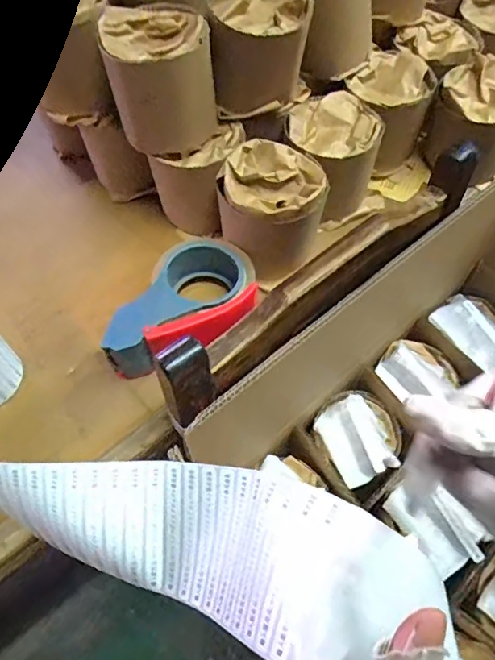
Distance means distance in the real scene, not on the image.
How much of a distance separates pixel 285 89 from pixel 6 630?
1.194 metres

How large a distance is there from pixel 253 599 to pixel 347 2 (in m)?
0.548

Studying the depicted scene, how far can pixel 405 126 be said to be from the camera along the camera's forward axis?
0.601 metres

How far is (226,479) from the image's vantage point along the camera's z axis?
0.317 meters

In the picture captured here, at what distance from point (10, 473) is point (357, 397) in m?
0.385

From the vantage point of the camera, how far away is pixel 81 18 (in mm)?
470

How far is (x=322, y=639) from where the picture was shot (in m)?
0.230

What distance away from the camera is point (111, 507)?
332mm

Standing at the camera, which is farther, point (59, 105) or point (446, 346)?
point (446, 346)

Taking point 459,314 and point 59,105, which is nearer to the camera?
point 59,105

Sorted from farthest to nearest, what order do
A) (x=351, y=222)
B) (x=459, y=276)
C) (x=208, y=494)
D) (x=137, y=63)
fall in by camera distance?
(x=459, y=276) > (x=351, y=222) > (x=137, y=63) > (x=208, y=494)

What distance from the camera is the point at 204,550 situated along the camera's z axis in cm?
31.7

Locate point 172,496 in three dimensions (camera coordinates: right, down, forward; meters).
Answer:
(-0.049, 0.109, 0.333)

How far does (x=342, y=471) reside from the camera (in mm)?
546

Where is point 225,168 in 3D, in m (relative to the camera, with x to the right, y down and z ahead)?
(-0.021, -0.152, 0.471)

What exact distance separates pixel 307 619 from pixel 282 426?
32.9cm

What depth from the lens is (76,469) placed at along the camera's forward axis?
331 mm

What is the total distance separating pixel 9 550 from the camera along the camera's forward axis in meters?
0.420

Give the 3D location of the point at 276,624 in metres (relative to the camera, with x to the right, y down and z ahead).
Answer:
(0.014, 0.138, 0.241)

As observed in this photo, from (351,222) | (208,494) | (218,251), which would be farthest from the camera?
(351,222)

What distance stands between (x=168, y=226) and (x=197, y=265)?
104 mm

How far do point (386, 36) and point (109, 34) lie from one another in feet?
1.085

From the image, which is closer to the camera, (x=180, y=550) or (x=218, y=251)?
(x=180, y=550)
